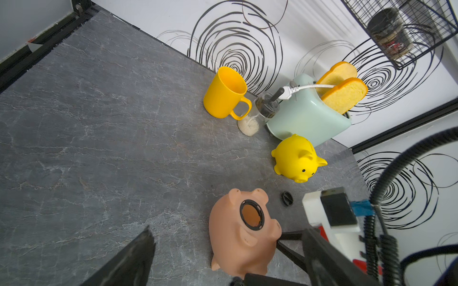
How far is the fingertip position from the yellow piggy bank located at 298,161 in centimeters? Roughly is fine. about 35cm
